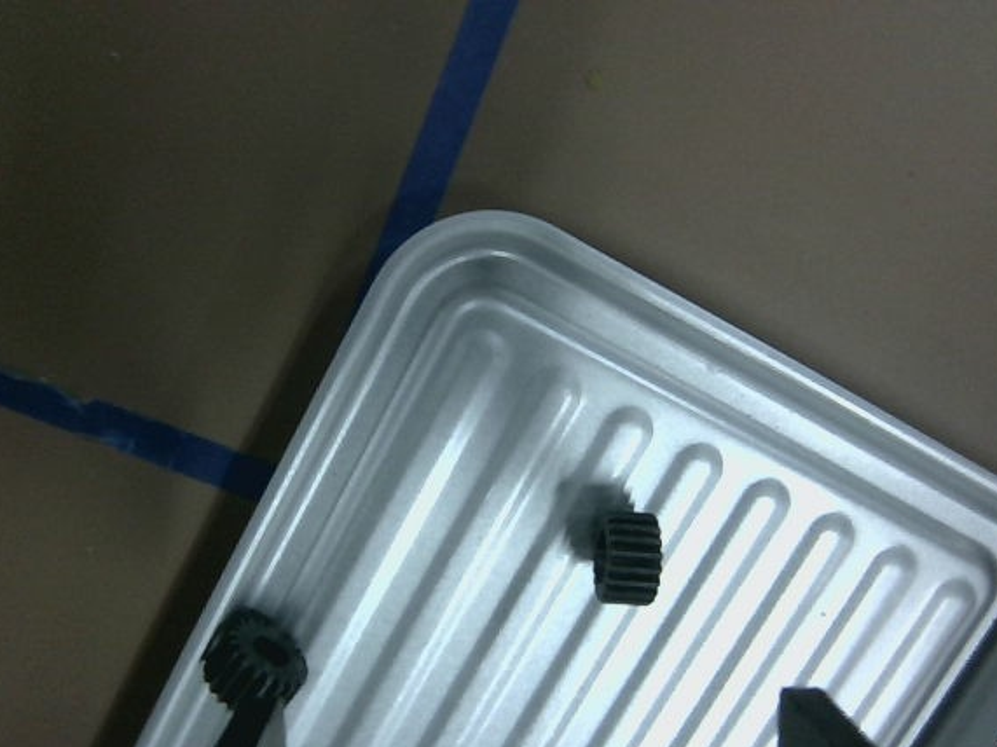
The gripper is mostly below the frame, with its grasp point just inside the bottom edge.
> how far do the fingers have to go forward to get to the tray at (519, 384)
approx. 0.035 m
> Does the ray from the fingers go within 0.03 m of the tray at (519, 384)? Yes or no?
no
